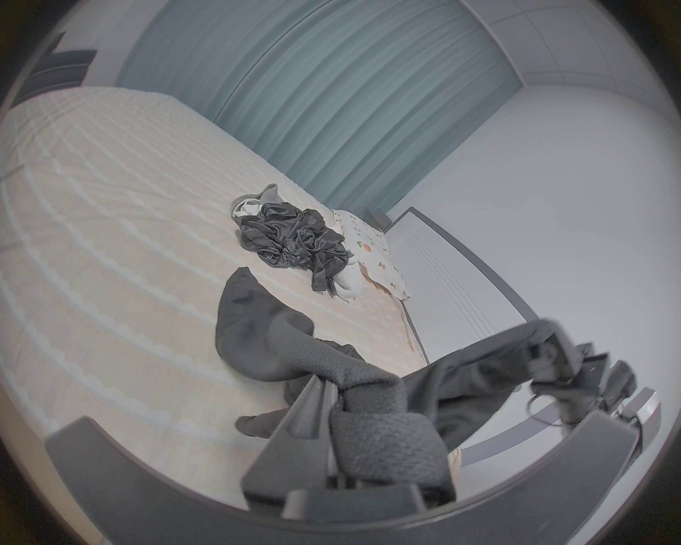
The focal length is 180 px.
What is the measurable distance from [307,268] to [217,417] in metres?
0.422

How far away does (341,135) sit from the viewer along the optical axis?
50.25 inches

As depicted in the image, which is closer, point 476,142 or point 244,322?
point 244,322

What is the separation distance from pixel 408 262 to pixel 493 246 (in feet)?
1.582

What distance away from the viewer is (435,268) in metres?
0.883

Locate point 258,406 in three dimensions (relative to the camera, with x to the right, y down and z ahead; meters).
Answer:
(-0.112, 0.185, 0.208)

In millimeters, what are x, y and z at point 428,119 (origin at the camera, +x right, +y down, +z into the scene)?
(773, -1324, 1203)

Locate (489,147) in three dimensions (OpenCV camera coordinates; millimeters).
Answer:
(1154, -963, 985)

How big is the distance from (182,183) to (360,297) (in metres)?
0.665

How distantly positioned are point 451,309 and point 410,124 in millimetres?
1515

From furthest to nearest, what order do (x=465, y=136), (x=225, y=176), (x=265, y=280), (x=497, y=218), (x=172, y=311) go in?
(x=465, y=136) > (x=497, y=218) > (x=225, y=176) > (x=265, y=280) > (x=172, y=311)

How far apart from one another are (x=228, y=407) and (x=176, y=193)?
464mm

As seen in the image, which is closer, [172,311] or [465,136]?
[172,311]

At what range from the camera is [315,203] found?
3.797ft

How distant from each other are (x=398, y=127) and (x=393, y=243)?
1.018m

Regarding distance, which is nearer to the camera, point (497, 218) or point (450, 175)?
point (497, 218)

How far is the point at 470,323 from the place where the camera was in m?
0.606

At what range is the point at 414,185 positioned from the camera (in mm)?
1567

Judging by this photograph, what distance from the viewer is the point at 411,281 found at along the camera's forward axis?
966 millimetres

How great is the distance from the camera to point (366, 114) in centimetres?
117.8

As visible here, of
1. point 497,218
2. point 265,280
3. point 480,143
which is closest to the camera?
point 265,280

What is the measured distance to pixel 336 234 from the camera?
0.566 m

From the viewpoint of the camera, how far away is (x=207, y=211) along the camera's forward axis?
38.2 centimetres
